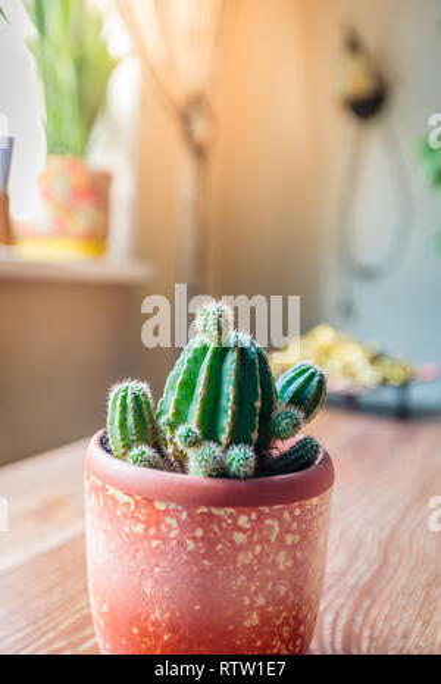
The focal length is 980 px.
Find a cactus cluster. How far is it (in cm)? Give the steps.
Location: (219, 408)
Edges: (108, 422), (325, 393)
Apparent size = sqrt((325 - 108)^2 + (422 - 393)^2) = 219 px
Real size: about 10.3 cm
Depth = focal length * real size / apparent size = 980 * 10.3 / 219 = 46.1 cm
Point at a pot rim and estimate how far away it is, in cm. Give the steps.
Location: (209, 486)
Edges: (85, 468), (330, 489)
Apparent size = sqrt((330 - 85)^2 + (489 - 468)^2) = 246 px
Real size: about 11.1 cm
Depth = focal length * real size / apparent size = 980 * 11.1 / 246 = 44.2 cm
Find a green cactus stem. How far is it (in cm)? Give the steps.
Location: (221, 386)
Edges: (205, 308), (232, 443)
Apparent size = sqrt((232 - 205)^2 + (443 - 308)^2) = 138 px
Real size: about 6.4 cm
Depth = focal length * real size / apparent size = 980 * 6.4 / 138 = 45.4 cm
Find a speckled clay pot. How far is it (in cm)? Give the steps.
Location: (203, 558)
Edges: (88, 552), (324, 564)
Apparent size = sqrt((324 - 88)^2 + (564 - 552)^2) = 236 px
Real size: about 10.7 cm
Depth = focal length * real size / apparent size = 980 * 10.7 / 236 = 44.4 cm
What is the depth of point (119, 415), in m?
0.47
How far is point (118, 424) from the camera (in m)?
0.47
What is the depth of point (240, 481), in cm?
44.0
